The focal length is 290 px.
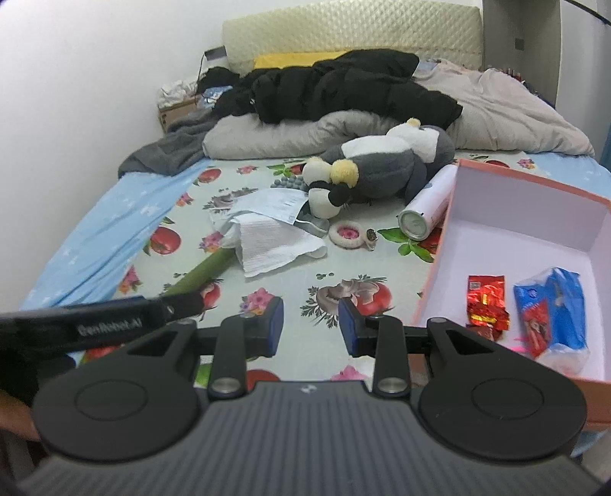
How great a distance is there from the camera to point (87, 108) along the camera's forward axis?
3.432ft

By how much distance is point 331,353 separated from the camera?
0.32 meters

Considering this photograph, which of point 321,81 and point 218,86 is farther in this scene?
point 218,86

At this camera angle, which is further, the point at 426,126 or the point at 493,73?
the point at 493,73

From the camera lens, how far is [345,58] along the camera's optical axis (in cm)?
85.2

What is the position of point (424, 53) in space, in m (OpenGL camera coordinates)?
(0.756, 1.219, -1.480)

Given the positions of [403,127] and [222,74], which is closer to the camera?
[403,127]

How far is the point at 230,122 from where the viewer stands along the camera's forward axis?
84.0 centimetres

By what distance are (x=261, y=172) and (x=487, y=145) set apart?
60.1cm

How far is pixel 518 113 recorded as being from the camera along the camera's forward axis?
670 mm

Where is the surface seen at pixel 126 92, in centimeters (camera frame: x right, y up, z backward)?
(-110.9, 87.5, -128.1)

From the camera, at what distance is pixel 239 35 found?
1.57m

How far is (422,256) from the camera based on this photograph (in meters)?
0.42

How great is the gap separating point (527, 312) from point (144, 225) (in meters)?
0.73

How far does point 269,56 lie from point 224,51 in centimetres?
40.4

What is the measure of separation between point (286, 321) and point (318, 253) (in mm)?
127

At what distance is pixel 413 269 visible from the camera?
398 mm

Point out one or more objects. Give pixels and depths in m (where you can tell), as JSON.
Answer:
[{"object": "blue pack", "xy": [554, 309]}, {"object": "white cloth", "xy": [275, 248], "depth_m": 0.447}, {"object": "pink box", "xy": [435, 267]}, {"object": "red packet", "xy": [487, 305], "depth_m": 0.299}]
